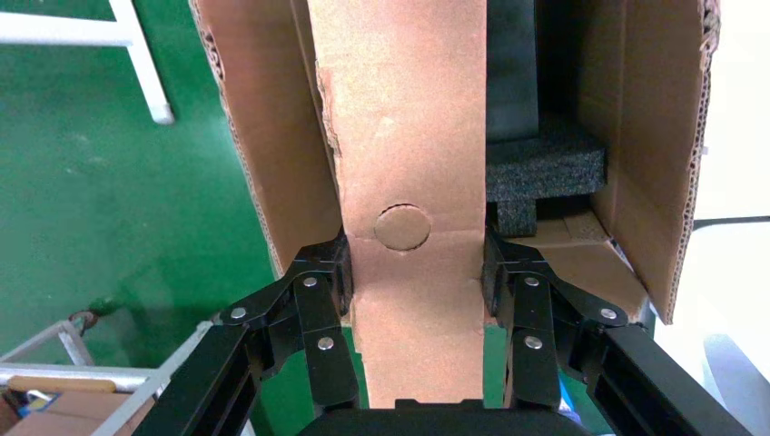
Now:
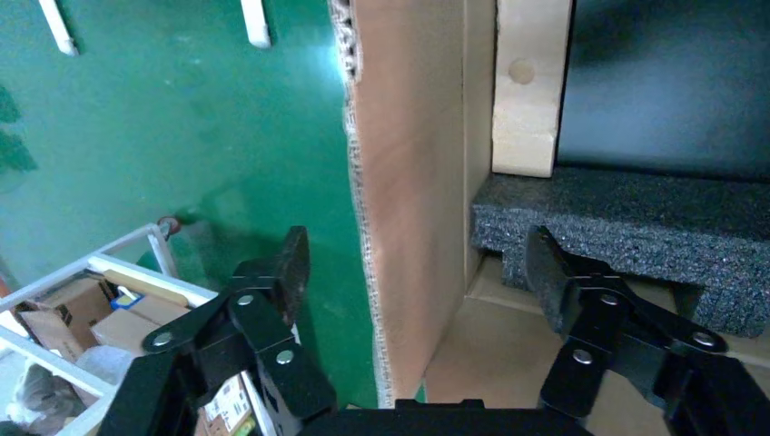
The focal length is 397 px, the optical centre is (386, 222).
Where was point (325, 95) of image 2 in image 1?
[232, 159]
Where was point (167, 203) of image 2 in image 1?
[77, 298]
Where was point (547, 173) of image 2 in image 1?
hidden
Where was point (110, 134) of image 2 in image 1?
[2, 236]
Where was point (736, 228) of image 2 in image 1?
[501, 161]
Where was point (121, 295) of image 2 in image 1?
[32, 400]
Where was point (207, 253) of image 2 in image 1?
[131, 342]
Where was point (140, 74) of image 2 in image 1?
[36, 167]
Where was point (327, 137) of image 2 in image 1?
[240, 196]
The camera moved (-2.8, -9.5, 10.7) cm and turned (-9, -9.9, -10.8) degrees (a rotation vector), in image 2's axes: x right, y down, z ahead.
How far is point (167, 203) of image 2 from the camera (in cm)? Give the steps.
Match in image 1: (77, 298)
Lens distortion: small
With the camera's turn undone = (77, 298) rotated by (9, 9.9, 10.8) degrees = (174, 184)
Disparity in y = 184 - 203 = -19 px
Pixels from centre = 184 - 222 = -38 px
Depth = (focal length · move down - pixels from centre · move ahead) / disparity = (397 · (-9.5) - (-38) · 10.7) / (-19) = (-3771.5 - (-406.6)) / (-19) = -3364.9 / (-19) = 177.1 cm
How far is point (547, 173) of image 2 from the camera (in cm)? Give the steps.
Match in image 1: hidden, so can't triangulate
Depth ≈ 34.1 cm
